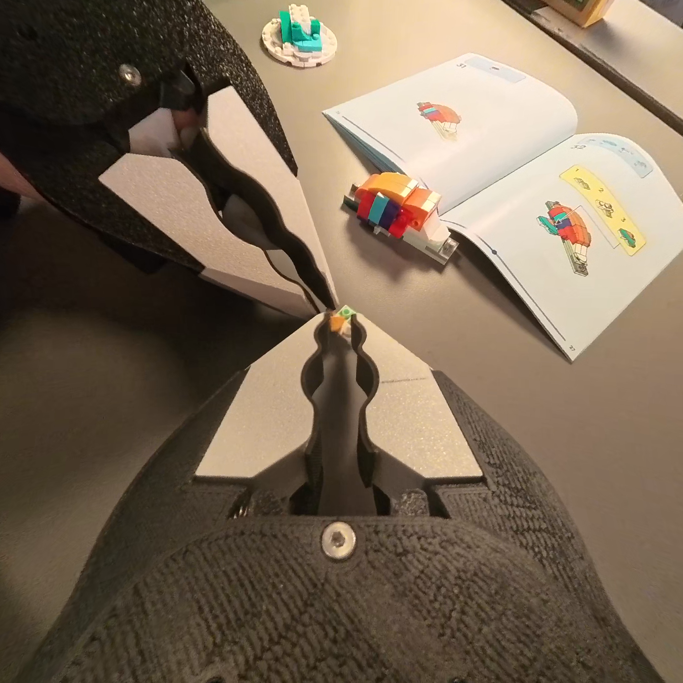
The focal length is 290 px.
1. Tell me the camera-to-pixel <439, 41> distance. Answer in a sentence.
The distance from the camera to pixel <439, 41> is 27.4 centimetres.
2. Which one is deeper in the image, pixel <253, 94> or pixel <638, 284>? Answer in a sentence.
Depth comparison of pixel <638, 284> and pixel <253, 94>: the farther is pixel <638, 284>.
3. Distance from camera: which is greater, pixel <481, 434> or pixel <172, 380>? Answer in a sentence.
Seen from the camera, of pixel <481, 434> and pixel <172, 380> the further one is pixel <172, 380>.
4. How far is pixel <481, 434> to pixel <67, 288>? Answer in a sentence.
As the crow flies, pixel <481, 434> to pixel <67, 288> is 21.0 centimetres.
